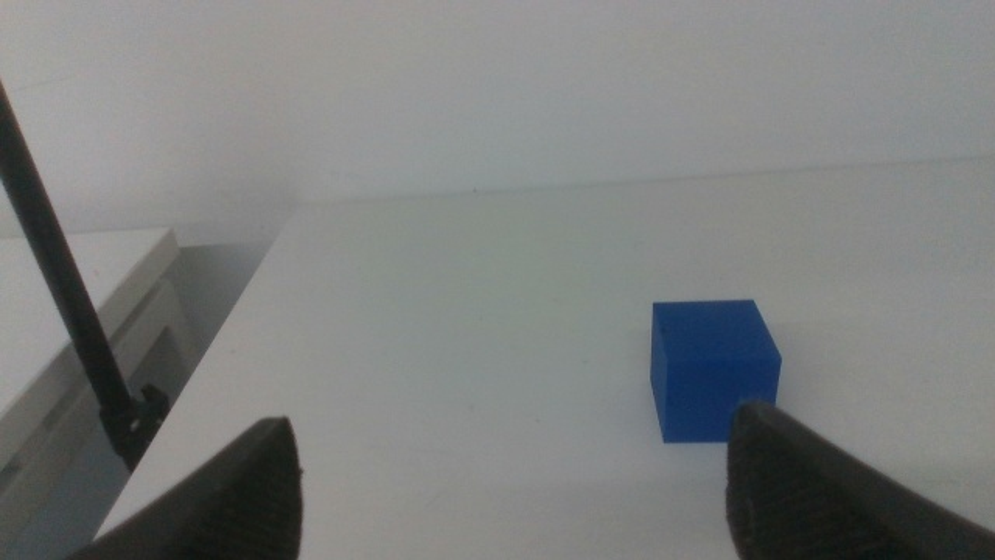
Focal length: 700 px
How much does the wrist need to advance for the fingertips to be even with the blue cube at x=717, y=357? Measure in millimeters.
About 174 millimeters along the axis.
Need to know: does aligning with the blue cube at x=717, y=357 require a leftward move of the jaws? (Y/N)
N
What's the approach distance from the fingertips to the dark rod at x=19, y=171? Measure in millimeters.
277 millimeters forward.
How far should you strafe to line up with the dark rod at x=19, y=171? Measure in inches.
My estimate is 10.2 inches to the left.
